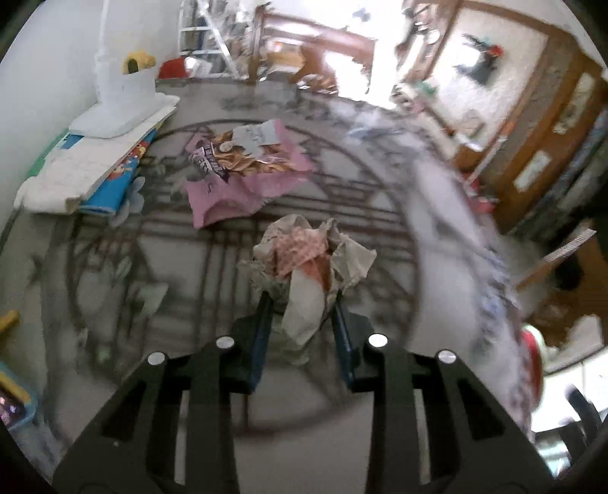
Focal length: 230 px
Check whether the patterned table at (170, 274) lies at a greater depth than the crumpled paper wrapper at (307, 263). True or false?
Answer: true
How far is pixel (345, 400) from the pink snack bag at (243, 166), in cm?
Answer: 22.3
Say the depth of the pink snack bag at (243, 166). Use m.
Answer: 0.200
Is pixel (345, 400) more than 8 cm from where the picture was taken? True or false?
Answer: true
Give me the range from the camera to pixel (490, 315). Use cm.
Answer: 23.9
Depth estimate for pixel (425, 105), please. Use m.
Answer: 2.468
